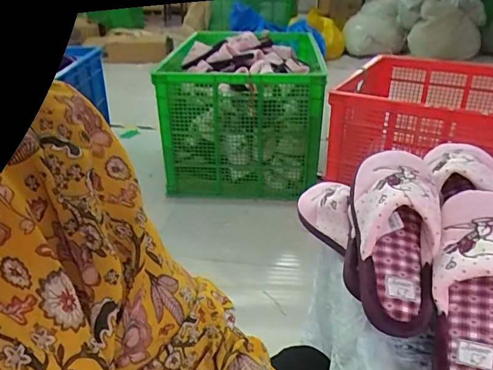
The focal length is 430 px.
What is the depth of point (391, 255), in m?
0.469
